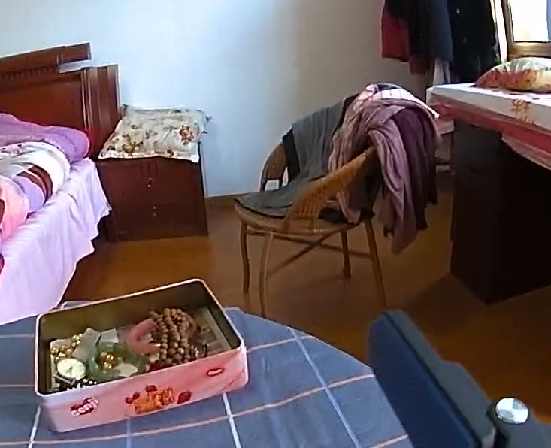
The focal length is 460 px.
As seen in the photo, which lies farther from the camera: point [388, 376] or the small watch? Don't guess: give 'unknown' if it isn't shown.
The small watch
Is point [255, 64] nearer the camera than the tin located at [156, 399] is? Don't guess: give 'unknown' if it isn't shown.
No
